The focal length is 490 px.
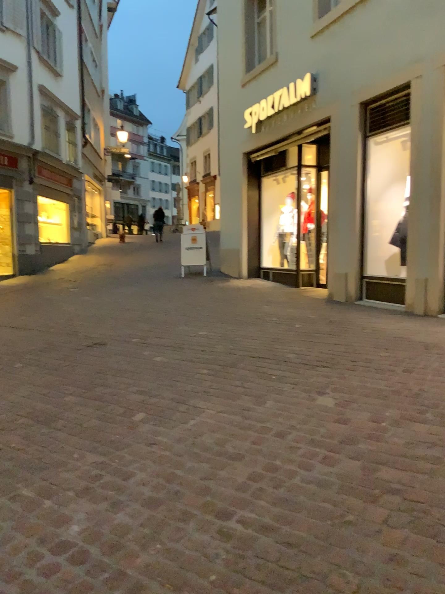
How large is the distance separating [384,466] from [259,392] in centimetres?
123

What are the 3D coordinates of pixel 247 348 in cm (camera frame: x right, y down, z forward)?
(24, 53, 452)

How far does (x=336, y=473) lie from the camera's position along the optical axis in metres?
2.34

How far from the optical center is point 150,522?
2105 millimetres

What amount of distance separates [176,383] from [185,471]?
1.35m

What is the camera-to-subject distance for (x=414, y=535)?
186 cm

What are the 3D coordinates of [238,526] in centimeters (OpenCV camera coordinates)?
(7, 97, 202)

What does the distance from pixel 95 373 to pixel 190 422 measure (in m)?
1.49

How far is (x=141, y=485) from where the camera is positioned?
95.0 inches

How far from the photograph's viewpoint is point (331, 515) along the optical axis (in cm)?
204

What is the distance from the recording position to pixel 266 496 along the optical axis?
7.25 feet

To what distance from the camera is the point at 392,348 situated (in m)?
4.13

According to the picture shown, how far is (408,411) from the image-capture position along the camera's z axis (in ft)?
9.52

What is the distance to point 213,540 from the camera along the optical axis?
6.39 feet

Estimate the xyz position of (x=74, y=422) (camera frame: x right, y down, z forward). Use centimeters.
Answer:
(-99, 88, 328)

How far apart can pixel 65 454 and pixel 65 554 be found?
0.91 m

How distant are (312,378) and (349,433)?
0.92m
